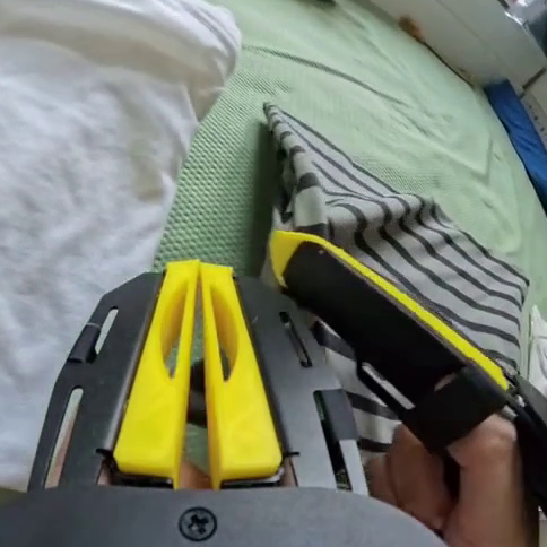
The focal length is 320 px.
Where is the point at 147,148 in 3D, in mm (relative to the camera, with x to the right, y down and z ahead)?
(-86, -90, 202)

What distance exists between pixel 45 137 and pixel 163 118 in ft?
0.28

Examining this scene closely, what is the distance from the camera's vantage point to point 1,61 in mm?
134

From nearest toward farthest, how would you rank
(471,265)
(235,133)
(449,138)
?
(235,133)
(471,265)
(449,138)

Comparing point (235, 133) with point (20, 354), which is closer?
point (20, 354)

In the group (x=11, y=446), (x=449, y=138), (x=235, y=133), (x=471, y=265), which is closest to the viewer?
(x=11, y=446)

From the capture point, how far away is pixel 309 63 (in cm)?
57.4

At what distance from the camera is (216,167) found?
1.185ft

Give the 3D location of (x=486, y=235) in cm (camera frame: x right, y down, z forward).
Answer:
(48.7, -8.6, 64.4)

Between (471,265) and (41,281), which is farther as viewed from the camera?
(471,265)

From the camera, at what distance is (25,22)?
13.8cm

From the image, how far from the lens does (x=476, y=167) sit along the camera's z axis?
782 mm

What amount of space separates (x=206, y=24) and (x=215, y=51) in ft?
0.09

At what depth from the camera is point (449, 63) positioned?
50.96 inches

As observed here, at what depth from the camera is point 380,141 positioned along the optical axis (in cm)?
56.0

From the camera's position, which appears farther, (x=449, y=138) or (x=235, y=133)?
(x=449, y=138)

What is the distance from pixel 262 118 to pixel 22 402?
44.8cm

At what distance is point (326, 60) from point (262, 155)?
0.42 m

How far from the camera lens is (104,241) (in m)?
0.19

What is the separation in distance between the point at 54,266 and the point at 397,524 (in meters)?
0.20

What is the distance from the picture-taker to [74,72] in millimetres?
166

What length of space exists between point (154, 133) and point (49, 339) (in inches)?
6.28

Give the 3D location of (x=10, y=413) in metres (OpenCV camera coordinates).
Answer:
(-0.163, 0.091, 0.142)
